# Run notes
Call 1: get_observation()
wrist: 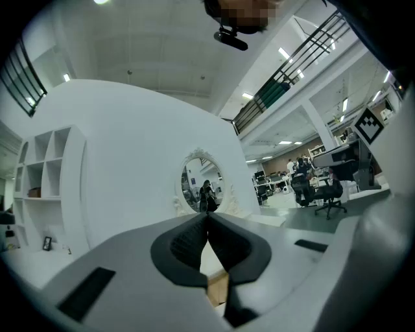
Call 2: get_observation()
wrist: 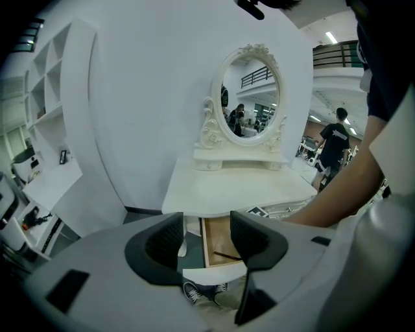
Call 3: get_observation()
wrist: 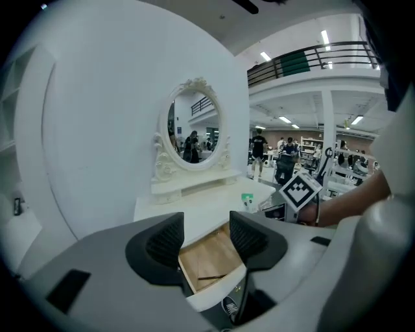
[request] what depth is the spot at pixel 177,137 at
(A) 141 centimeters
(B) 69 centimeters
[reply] (B)
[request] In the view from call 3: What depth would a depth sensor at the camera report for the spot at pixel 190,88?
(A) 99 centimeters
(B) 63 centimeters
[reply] (B)
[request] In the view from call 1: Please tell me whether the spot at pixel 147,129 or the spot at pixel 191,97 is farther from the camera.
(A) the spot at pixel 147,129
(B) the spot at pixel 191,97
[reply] (B)
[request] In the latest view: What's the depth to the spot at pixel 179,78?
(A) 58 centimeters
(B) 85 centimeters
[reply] (A)
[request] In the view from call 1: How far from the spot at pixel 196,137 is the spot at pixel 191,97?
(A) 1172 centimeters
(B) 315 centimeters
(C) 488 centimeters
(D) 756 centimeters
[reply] (C)
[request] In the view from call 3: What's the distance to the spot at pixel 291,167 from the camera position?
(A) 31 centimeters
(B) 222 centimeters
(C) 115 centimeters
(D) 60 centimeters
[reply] (B)
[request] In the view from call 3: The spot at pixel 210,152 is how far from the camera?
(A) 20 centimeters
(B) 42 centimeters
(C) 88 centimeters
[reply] (C)
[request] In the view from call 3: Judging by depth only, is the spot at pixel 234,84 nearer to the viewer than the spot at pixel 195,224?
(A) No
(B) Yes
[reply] (A)
